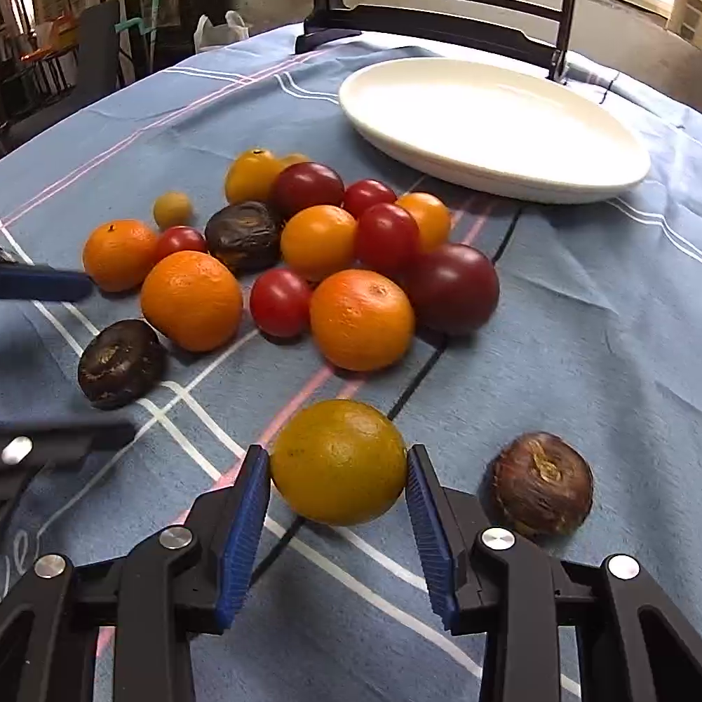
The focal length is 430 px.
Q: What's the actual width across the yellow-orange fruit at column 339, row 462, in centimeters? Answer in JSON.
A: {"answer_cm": 3.6}
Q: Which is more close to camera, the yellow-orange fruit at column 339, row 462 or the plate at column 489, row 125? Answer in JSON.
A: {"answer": "yellow-orange fruit"}
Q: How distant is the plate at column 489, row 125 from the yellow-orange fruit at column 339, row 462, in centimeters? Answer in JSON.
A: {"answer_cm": 33.2}
